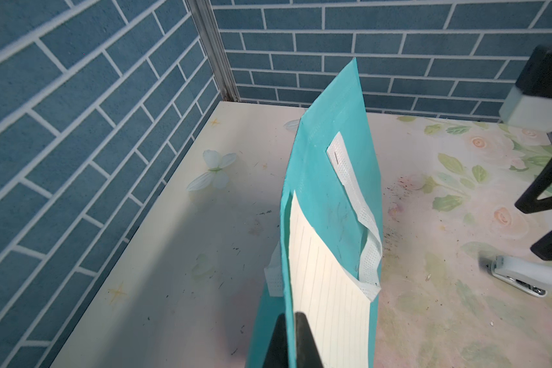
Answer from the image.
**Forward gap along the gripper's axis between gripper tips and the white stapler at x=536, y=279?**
13.4 cm from the fingertips.

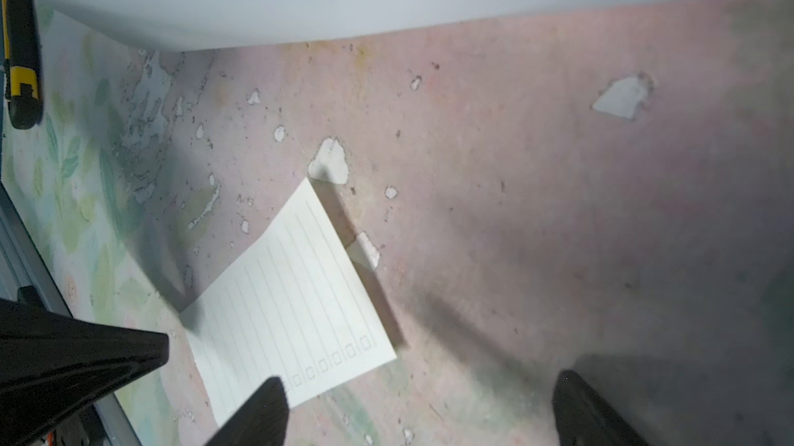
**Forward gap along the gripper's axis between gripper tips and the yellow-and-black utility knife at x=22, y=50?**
26.8 cm from the fingertips.

